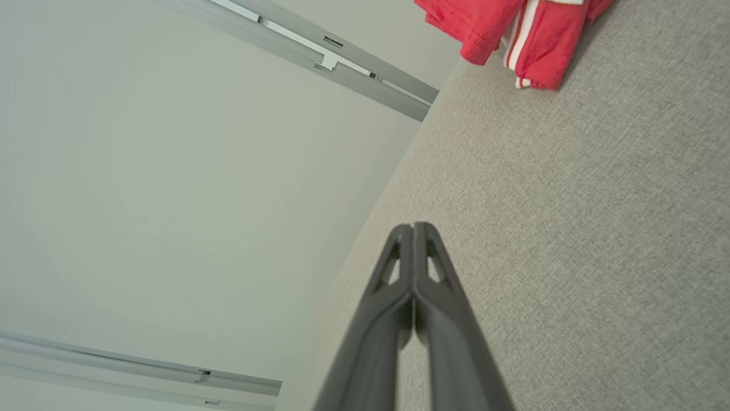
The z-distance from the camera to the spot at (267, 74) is 732 mm.
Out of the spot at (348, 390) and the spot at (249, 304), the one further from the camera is the spot at (249, 304).
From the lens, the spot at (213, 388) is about 1151 mm away.
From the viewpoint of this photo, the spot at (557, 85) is 229 mm away.
